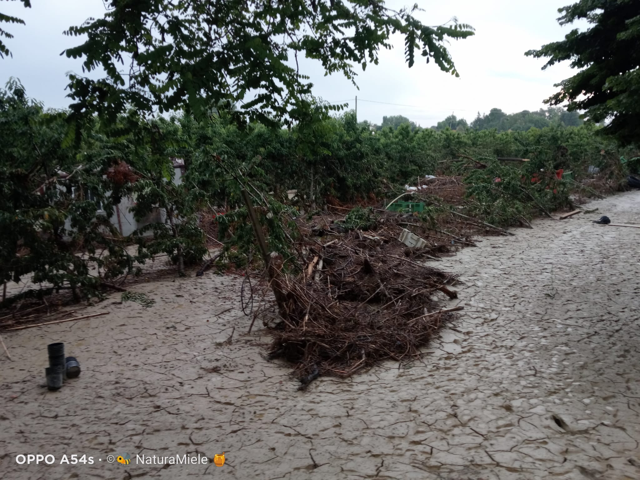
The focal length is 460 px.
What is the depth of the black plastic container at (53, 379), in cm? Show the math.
Endpoints: (54, 366), (54, 390)
Real span: about 22.3 cm
Apparent span = 390 - 366 = 24 px
Distance = focal length * real span / apparent span = 460 * 22.3 / 24 = 427.4 cm
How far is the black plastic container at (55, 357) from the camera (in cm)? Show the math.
Endpoints: (55, 342), (57, 367)
Real span: about 22.7 cm
Apparent span = sqrt((57 - 55)^2 + (367 - 342)^2) = 25 px
Distance = focal length * real span / apparent span = 460 * 22.7 / 25 = 417.7 cm
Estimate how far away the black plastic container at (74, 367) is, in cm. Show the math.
Endpoints: (72, 356), (72, 378)
Real span: about 21.3 cm
Apparent span = 378 - 356 = 22 px
Distance = focal length * real span / apparent span = 460 * 21.3 / 22 = 445.4 cm
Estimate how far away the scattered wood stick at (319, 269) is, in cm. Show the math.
Endpoints: (321, 258), (316, 282)
Real span: about 35.9 cm
Apparent span = sqrt((321 - 316)^2 + (282 - 258)^2) = 25 px
Distance = focal length * real span / apparent span = 460 * 35.9 / 25 = 660.6 cm
